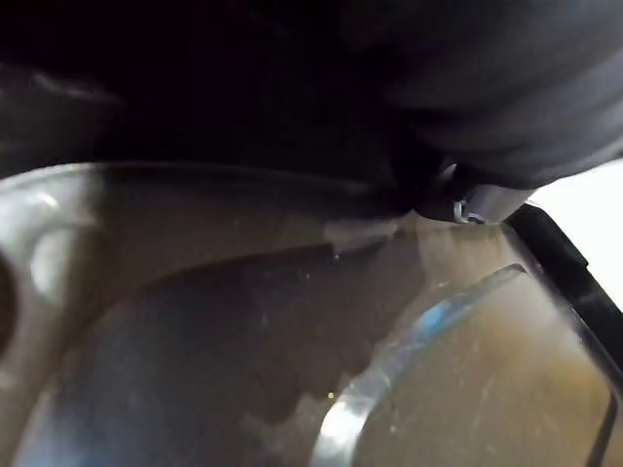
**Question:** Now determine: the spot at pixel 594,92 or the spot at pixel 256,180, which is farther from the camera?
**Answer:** the spot at pixel 256,180

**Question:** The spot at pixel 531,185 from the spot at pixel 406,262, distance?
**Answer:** 4.7 cm

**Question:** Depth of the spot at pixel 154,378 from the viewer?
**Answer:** 6.8 cm

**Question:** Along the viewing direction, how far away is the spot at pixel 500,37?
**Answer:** 5.5 cm

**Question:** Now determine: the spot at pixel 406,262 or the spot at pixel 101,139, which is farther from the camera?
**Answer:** the spot at pixel 406,262

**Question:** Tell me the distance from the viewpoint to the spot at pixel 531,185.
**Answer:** 8.6 cm

